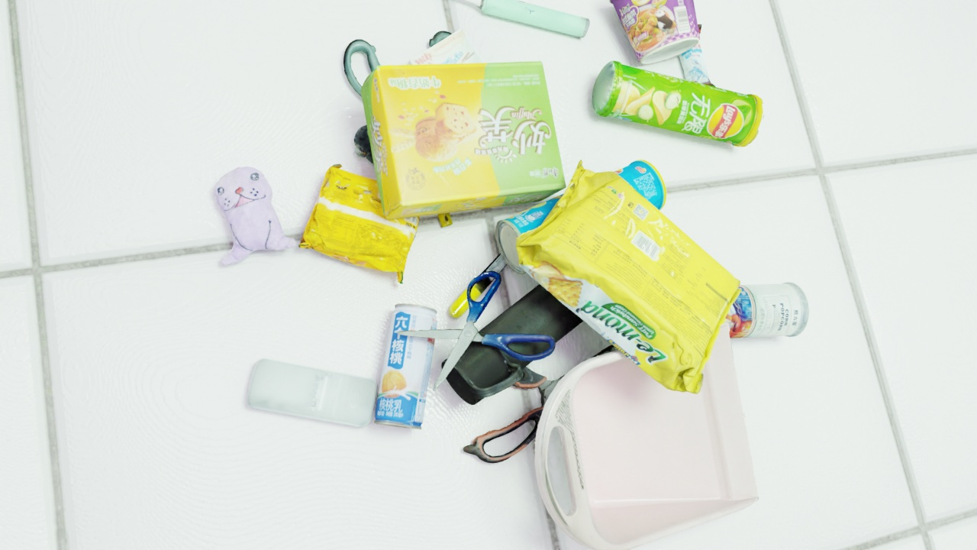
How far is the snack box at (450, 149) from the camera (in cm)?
80.5
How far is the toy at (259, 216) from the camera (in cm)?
78.3
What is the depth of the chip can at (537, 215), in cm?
85.5
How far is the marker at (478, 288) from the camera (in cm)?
84.5
